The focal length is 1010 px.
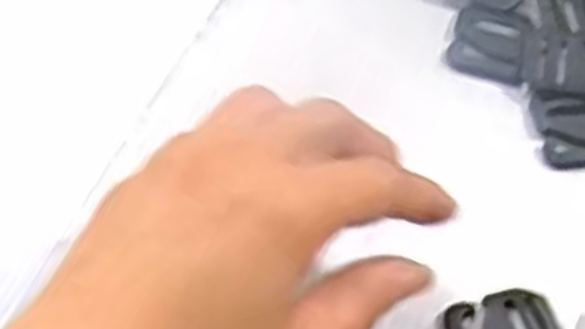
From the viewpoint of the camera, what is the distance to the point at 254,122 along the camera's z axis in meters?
0.269

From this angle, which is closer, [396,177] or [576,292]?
[396,177]

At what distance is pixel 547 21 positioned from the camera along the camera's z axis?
391 millimetres

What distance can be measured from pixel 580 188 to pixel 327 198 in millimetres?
138

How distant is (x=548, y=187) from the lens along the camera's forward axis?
34.9cm

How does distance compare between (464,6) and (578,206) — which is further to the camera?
(464,6)

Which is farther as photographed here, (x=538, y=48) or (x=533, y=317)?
(x=538, y=48)

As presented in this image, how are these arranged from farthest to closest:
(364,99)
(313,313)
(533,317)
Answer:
(364,99)
(533,317)
(313,313)

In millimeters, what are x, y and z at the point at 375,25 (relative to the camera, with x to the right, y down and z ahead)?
(32, -53, 388)

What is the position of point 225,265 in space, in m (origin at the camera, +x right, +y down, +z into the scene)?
(-0.015, 0.023, 0.228)

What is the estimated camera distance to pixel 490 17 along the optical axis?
0.388 meters

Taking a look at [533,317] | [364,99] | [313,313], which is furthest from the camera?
[364,99]

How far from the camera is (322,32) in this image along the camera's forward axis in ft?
1.261

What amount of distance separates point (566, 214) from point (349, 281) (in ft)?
0.349

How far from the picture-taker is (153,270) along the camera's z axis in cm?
22.8

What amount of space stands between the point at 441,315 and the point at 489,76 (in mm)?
102

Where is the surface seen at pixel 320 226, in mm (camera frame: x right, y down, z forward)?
(7, 15, 243)

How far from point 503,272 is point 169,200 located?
5.25 inches

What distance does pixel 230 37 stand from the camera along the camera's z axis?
14.89 inches

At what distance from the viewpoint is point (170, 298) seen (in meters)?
0.225

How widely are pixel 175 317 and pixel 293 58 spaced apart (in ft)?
0.556

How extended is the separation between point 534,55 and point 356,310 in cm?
15.4

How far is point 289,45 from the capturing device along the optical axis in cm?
37.8
